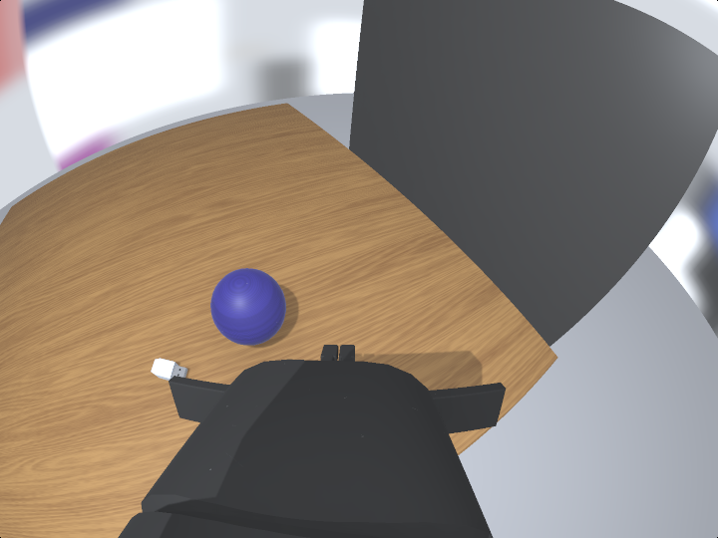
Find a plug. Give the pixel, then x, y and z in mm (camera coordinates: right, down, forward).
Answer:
(168, 369), at (-171, 90, 197)

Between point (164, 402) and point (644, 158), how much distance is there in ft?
2.161

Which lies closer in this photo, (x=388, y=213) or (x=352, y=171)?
(x=388, y=213)

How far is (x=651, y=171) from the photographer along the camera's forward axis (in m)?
0.227

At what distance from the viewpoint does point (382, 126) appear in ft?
2.546

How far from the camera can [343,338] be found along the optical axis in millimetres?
253

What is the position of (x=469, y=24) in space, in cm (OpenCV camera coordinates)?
(22.6, -50.3, 38.3)

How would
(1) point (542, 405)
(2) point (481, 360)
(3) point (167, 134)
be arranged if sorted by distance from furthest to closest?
(1) point (542, 405) → (3) point (167, 134) → (2) point (481, 360)

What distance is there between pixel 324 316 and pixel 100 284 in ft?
1.000

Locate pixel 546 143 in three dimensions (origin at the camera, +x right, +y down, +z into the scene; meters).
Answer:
(0.332, -0.221, 0.380)

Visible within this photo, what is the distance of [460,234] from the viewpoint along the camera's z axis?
2.176 ft

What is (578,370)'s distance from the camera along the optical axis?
3.948ft

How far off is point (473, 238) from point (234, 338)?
1.906 ft

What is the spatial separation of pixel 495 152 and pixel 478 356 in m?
0.432

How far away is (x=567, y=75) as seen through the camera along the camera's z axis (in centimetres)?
28.3

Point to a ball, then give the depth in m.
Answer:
(248, 306), 0.196 m

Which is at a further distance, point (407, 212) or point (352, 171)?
point (352, 171)

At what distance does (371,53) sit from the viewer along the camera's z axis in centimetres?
67.2

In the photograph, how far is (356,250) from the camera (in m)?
0.331
